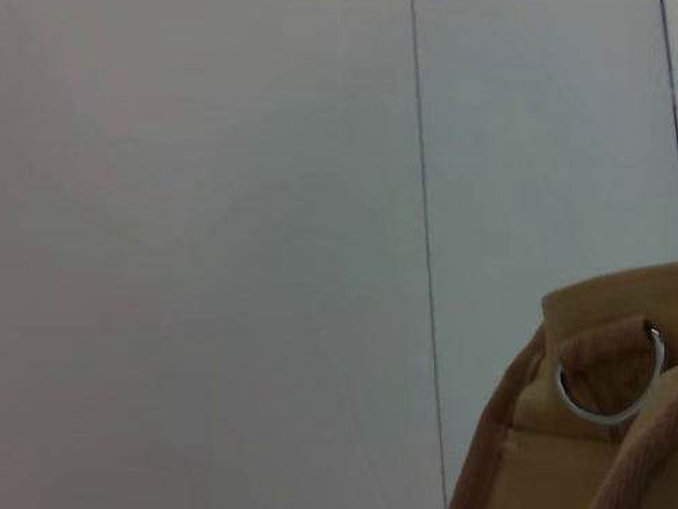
**Question:** Tell me how far into the scene pixel (572, 233) sits, measured from the camera. I need it in m.
**Answer:** About 0.682 meters

**Question:** I'm trying to tell which is farther from the camera, pixel (22, 497) or pixel (258, 319).
**Answer:** Pixel (258, 319)

**Question:** Camera-to-pixel (244, 486) range (m)?
**Answer:** About 0.509 meters

**Question:** Pixel (306, 400) — depth (m)?
**Answer:** About 0.534 meters

